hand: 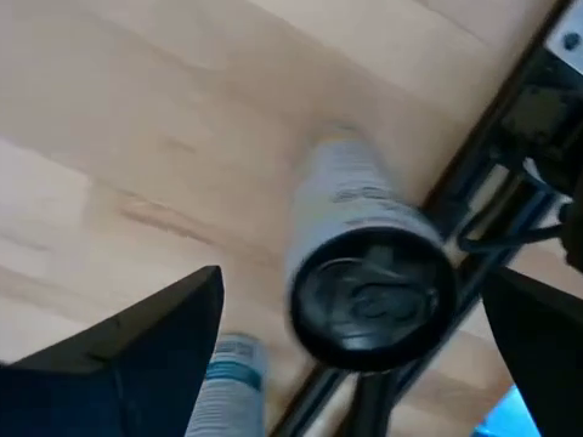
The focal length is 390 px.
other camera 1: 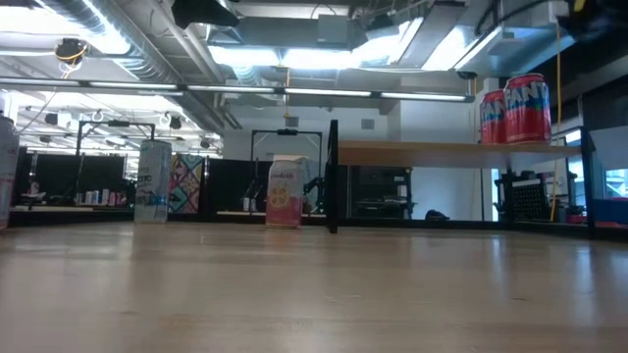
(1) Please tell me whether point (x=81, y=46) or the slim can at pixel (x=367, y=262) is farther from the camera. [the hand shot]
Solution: point (x=81, y=46)
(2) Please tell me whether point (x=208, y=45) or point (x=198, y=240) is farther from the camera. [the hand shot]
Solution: point (x=198, y=240)
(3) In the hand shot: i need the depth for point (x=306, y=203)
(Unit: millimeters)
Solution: 153
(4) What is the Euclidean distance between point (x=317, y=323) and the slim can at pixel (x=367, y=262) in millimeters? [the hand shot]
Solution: 26
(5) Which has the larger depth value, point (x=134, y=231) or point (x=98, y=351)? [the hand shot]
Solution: point (x=134, y=231)
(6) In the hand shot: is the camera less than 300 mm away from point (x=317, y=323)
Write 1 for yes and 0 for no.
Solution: 1
